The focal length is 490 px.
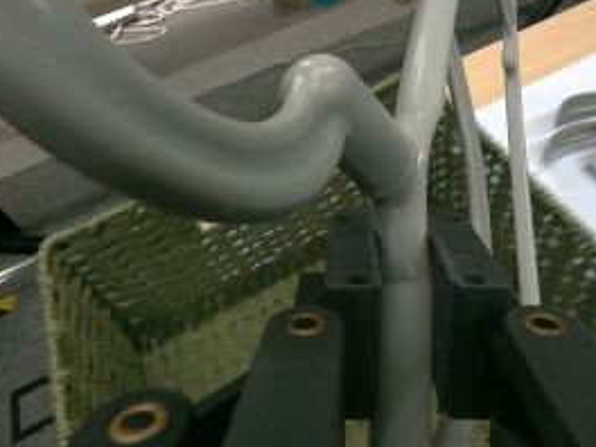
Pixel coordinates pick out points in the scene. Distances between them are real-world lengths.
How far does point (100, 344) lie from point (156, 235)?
72 mm

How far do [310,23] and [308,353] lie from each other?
186.6 centimetres

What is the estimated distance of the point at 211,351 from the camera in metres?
0.36

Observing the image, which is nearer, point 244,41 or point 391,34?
point 391,34

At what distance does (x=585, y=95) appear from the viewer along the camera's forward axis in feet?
1.23

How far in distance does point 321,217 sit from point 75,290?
0.17 m

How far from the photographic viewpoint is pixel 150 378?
359 mm

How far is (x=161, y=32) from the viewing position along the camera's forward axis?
6.454ft

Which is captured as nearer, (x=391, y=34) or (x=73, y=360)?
(x=73, y=360)

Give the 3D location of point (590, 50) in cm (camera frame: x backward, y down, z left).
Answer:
(-46.7, -17.8, -30.1)

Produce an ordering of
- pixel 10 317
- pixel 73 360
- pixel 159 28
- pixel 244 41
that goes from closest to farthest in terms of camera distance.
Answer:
pixel 73 360
pixel 10 317
pixel 244 41
pixel 159 28

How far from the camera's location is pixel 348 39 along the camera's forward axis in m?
1.66

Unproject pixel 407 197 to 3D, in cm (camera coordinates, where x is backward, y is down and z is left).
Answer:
(-9.4, -0.5, -2.2)

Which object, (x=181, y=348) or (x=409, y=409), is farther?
(x=181, y=348)

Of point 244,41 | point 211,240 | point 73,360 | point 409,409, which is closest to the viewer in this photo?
point 409,409

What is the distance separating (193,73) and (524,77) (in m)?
1.47

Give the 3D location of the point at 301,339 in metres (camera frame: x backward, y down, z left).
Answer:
(-0.069, 0.016, -0.001)

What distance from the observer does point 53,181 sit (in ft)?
5.28

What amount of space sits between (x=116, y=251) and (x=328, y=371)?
0.28 metres

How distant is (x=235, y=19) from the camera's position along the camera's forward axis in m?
1.90

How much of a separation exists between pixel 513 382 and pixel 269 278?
1.061ft

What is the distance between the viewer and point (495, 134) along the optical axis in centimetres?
41.8

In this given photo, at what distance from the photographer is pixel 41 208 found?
5.060 ft
